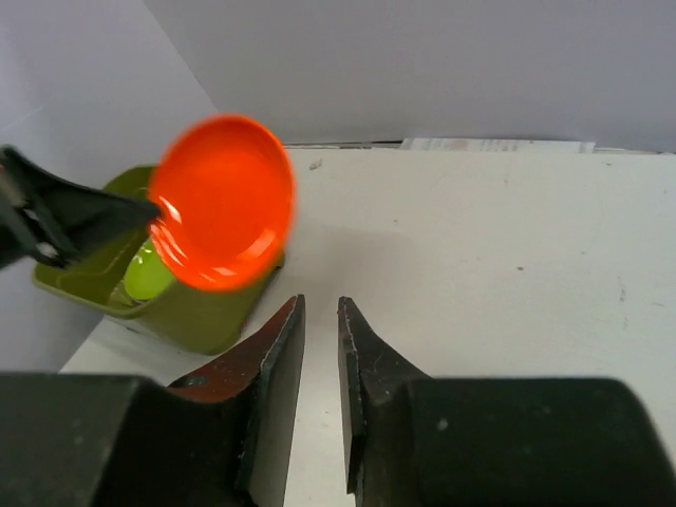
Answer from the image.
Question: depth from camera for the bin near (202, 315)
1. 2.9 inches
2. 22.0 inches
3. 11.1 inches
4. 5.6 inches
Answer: 2. 22.0 inches

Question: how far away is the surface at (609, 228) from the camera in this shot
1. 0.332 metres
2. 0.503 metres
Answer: 2. 0.503 metres

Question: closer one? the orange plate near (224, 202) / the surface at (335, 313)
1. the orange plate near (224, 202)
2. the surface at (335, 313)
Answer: 1. the orange plate near (224, 202)

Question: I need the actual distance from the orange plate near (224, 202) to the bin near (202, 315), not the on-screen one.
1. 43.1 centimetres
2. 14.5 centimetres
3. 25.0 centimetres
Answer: 3. 25.0 centimetres

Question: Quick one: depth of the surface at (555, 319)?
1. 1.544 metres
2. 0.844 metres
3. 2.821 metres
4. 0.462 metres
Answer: 4. 0.462 metres

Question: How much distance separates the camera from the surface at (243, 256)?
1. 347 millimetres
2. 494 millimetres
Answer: 1. 347 millimetres

